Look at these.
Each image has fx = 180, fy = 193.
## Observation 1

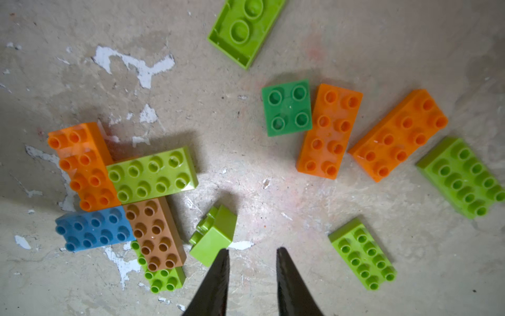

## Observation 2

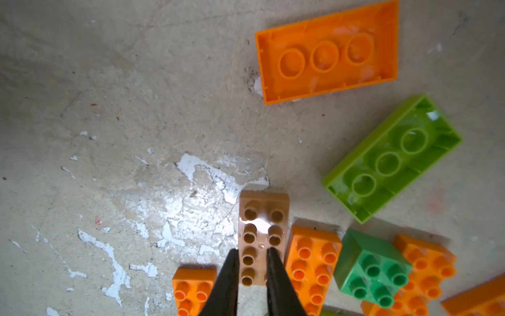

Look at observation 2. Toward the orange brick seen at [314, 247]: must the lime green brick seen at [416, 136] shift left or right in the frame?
Left.
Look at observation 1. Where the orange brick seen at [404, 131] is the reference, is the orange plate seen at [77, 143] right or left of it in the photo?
Left.
